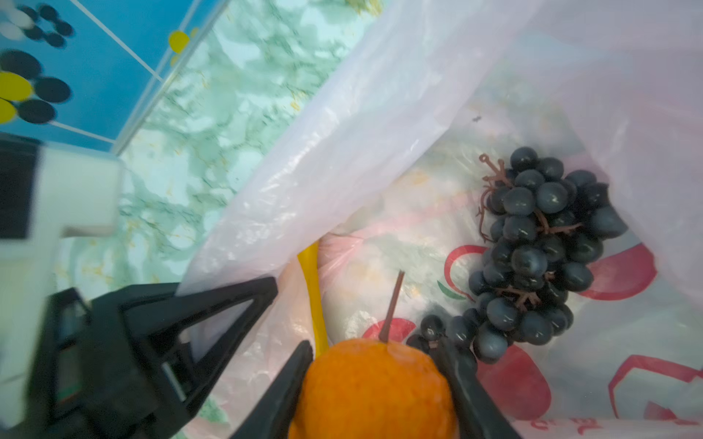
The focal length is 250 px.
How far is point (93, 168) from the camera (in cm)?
9.4
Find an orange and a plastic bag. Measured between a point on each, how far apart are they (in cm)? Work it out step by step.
Orange: pixel (374, 390), depth ≈ 6.6 cm
Plastic bag: pixel (406, 52), depth ≈ 9.5 cm
Offset across the image ≈ 10.4 cm
Depth offset = 9.5 - 6.6 = 2.9 cm
Distance = sqrt(offset across the image^2 + depth offset^2) = sqrt(10.4^2 + 2.9^2) = 10.8 cm
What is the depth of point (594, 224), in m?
0.154
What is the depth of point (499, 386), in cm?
18.7
